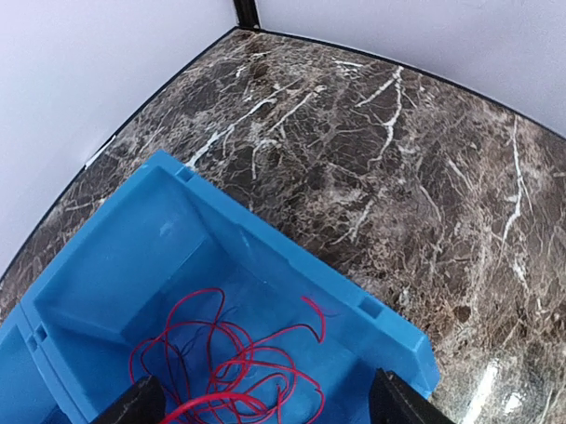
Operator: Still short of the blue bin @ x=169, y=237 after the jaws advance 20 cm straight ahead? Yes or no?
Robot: no
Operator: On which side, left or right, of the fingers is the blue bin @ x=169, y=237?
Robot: left
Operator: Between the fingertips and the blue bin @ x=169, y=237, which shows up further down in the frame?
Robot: the fingertips
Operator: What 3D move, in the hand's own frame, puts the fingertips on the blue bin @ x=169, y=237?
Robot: 7.8 cm to the left, then 2.7 cm down, then 16.7 cm forward
